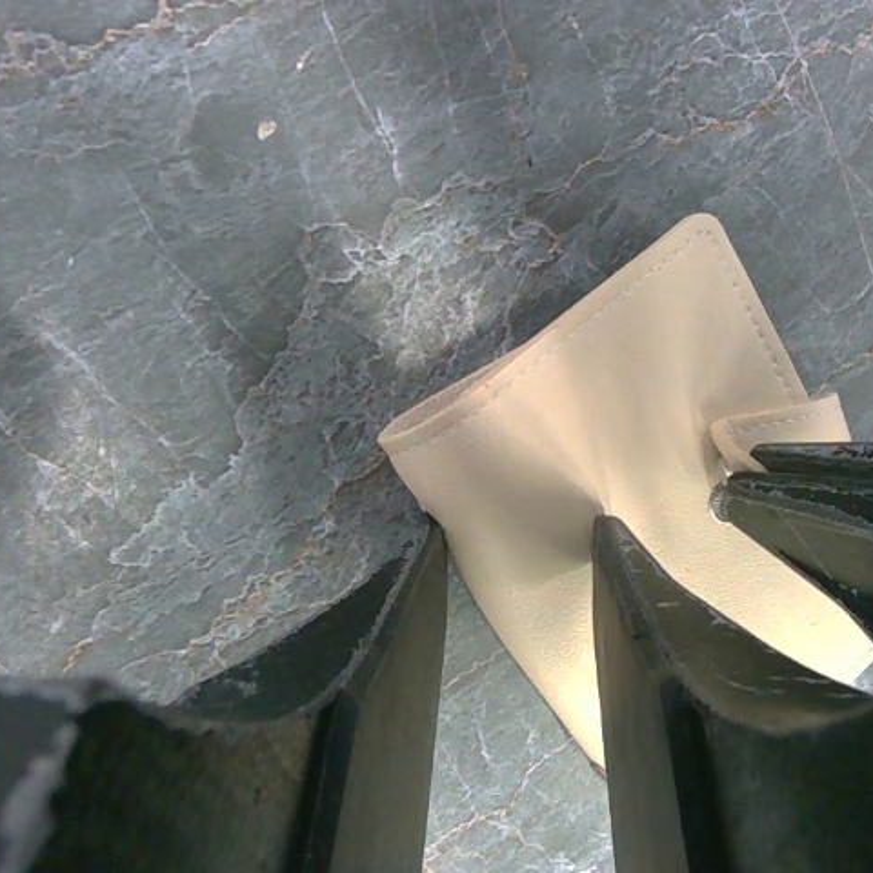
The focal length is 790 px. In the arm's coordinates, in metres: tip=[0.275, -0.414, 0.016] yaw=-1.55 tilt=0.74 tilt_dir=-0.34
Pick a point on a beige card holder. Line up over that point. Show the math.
Beige card holder: at (602, 422)
Spot straight below the gripper: (517, 537)
Error right in the image ≈ 0.015 m
Error up in the image ≈ 0.022 m
Image right, in the arm's axes = (cos(yaw), sin(yaw)) = (cos(-1.55), sin(-1.55)) = (0.021, -1.000)
Image up, in the arm's axes = (-sin(yaw), cos(yaw)) = (1.000, 0.021)
Move = error right × image right + error up × image up = 0.015 × (0.021, -1.000) + 0.022 × (1.000, 0.021) = (0.022, -0.015) m
Target = tip + move = (0.275, -0.414) + (0.022, -0.015) = (0.297, -0.429) m
Length of the move = √(0.022² + (-0.015)²) = 0.027 m
Already lined up (within 0.02 m)? 0.027 ≥ 0.02, so no
